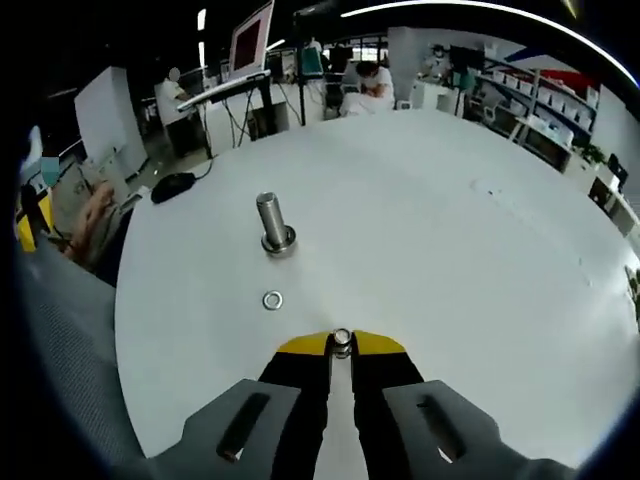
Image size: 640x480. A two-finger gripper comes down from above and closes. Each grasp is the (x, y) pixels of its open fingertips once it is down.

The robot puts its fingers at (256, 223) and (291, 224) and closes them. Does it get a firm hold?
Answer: Yes

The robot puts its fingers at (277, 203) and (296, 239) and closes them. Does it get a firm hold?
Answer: Yes

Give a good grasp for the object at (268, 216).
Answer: [[250, 233], [297, 215]]

